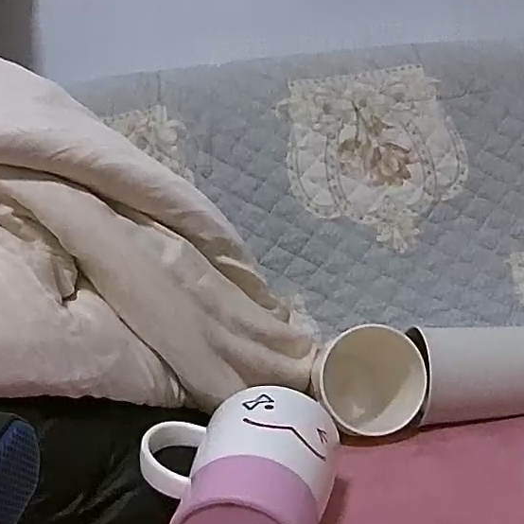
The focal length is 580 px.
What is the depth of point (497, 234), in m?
0.578
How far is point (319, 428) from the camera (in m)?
0.301
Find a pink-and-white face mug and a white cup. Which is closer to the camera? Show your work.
Pink-and-white face mug: at (258, 487), depth ≈ 23.8 cm
White cup: at (368, 372), depth ≈ 42.2 cm
Compare the depths: 23.8 < 42.2
Answer: pink-and-white face mug
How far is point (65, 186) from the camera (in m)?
0.340
